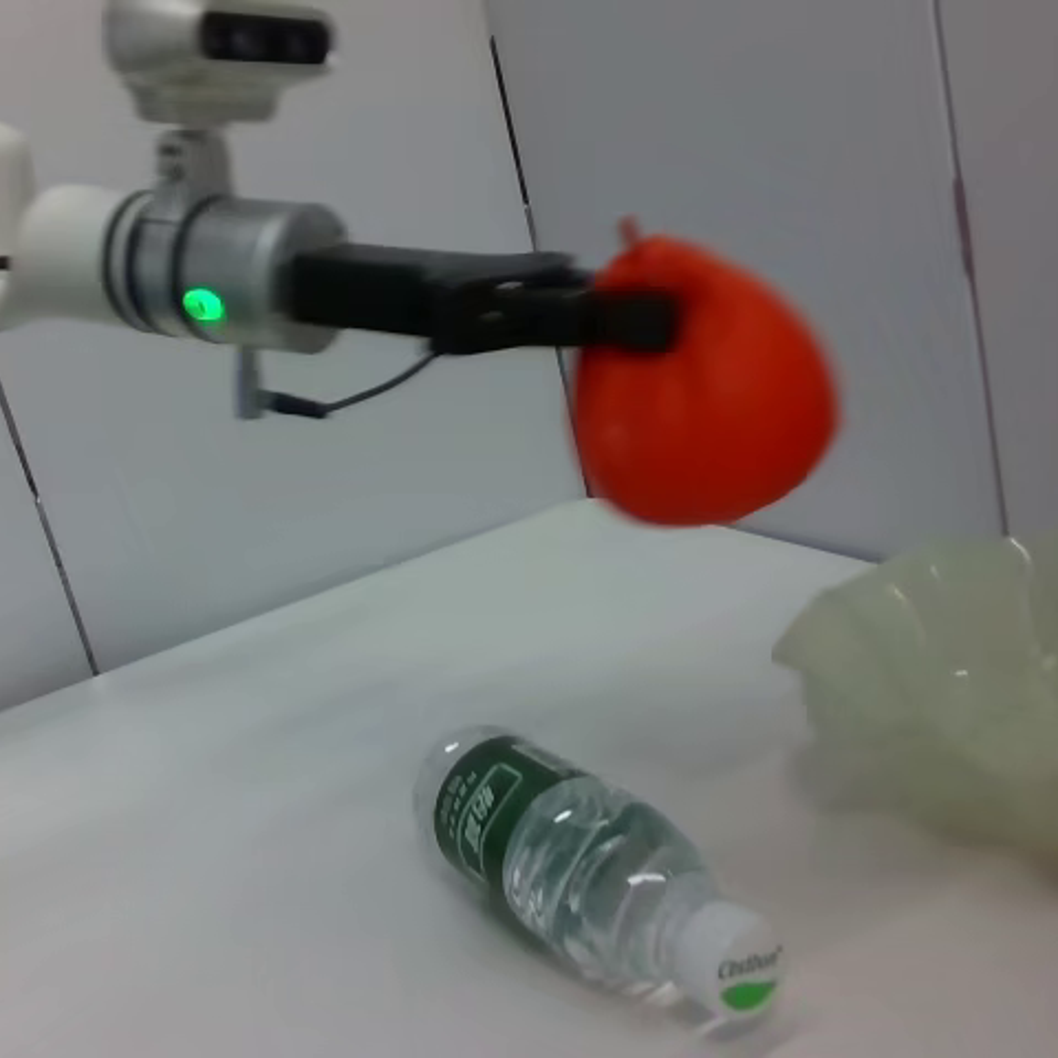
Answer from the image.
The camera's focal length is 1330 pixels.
[request] Is the bottle more than 100 millimetres wide, edge to edge?
[reply] no
[request] What's the distance from my viewpoint to the bottle?
[reply] Seen from the camera, the bottle lies at a depth of 455 millimetres.
